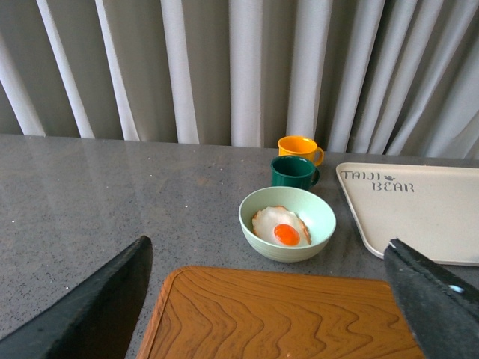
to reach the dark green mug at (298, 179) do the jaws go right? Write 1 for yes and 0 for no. 1
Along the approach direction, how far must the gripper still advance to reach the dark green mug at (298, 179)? About 13.1 in
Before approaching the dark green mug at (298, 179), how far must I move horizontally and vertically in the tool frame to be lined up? Right by 3.3 in, then down by 6.3 in
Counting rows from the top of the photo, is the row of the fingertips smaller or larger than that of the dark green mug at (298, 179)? Larger
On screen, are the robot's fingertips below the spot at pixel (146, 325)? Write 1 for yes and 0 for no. 0
